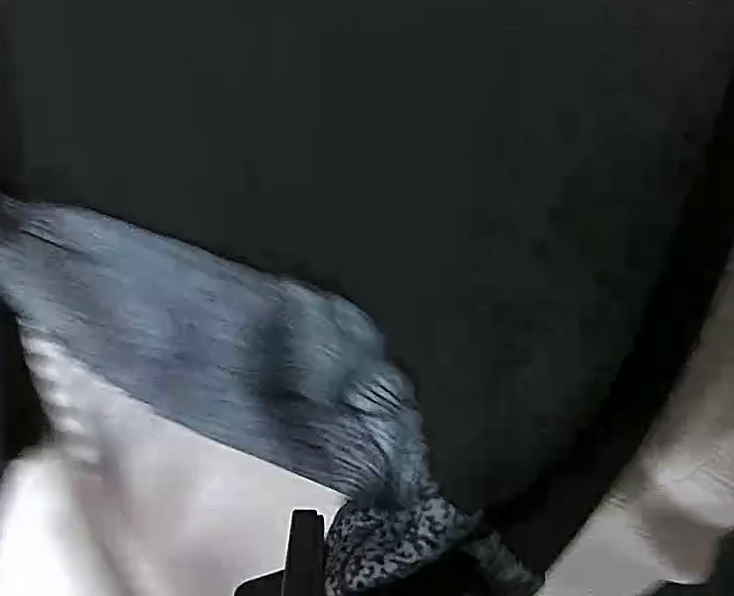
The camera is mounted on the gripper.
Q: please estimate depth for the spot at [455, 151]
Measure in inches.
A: Looks like 4.7 inches.
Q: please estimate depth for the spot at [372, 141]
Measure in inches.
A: Looks like 5.0 inches.
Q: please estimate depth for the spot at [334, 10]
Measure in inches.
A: Looks like 5.0 inches.
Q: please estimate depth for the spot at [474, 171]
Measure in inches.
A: Looks like 4.6 inches.
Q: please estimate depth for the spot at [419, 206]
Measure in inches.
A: Looks like 4.9 inches.
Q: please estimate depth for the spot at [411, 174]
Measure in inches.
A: Looks like 4.9 inches.
